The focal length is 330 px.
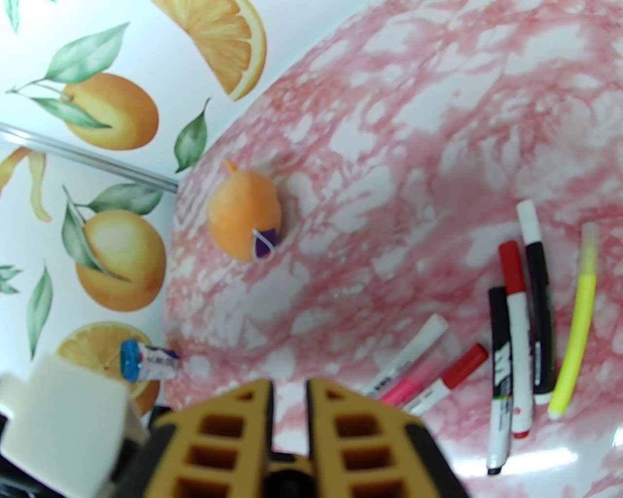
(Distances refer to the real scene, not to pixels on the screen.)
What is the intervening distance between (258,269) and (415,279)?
9.47 inches

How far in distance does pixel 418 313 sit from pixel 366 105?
0.798 ft

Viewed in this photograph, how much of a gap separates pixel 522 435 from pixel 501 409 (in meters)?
0.03

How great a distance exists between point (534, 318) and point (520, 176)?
0.11 m

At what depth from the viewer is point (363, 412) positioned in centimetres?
6.8

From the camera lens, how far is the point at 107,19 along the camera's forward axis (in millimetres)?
406

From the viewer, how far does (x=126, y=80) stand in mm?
553

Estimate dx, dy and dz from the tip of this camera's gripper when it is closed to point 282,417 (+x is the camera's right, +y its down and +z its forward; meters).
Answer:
(-0.014, 0.166, 0.248)

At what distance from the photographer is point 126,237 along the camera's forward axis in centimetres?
79.3

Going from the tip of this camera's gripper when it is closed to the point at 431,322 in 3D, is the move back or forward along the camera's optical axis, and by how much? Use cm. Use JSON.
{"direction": "forward", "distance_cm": 13.6}

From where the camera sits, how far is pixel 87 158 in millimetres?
740

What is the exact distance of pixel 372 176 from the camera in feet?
1.07

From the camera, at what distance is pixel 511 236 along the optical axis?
201mm

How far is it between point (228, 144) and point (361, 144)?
377 millimetres

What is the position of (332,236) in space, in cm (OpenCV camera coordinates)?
(4.3, 0.2, 35.3)

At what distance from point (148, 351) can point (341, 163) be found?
0.49m

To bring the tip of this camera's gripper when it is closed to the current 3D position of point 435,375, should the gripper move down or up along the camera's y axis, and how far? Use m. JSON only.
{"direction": "down", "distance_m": 0.062}

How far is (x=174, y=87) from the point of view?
59.3 centimetres

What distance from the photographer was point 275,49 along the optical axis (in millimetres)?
522

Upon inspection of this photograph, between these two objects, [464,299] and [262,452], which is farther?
[464,299]

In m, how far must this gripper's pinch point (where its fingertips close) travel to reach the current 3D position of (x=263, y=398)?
0.02

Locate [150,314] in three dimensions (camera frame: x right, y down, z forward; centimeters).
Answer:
(-37.1, 20.9, 77.1)

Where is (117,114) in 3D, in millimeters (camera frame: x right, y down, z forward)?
(-413, -284, 641)

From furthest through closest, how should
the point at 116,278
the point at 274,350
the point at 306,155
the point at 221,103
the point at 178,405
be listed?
the point at 116,278
the point at 221,103
the point at 178,405
the point at 306,155
the point at 274,350

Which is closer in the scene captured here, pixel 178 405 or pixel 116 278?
pixel 178 405

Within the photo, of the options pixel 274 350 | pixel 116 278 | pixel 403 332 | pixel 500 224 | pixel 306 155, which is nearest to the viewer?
pixel 500 224

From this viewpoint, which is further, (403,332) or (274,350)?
(274,350)
